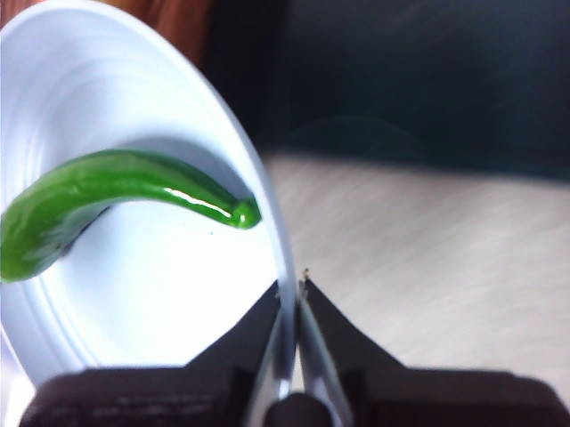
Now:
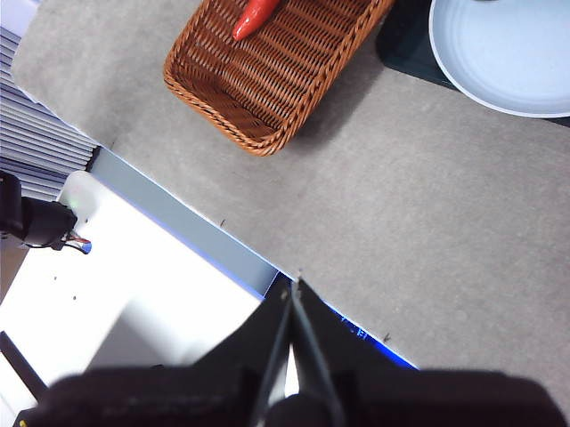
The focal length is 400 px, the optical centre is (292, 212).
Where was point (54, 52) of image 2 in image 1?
out of view
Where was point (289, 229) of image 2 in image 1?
hidden
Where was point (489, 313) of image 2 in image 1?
out of view
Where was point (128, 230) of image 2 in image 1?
hidden
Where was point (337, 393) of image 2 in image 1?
on the gripper
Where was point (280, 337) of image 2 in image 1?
on the gripper
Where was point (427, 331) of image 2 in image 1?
out of view
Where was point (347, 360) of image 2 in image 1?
on the gripper
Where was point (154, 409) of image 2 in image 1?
on the gripper
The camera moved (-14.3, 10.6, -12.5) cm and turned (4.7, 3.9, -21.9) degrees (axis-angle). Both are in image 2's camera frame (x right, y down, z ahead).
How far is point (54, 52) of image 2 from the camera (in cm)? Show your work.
Match in image 1: out of view, so can't triangulate
Depth ≈ 64.7 cm
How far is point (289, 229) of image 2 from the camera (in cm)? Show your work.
Match in image 1: hidden, so can't triangulate
Depth ≈ 42.3 cm
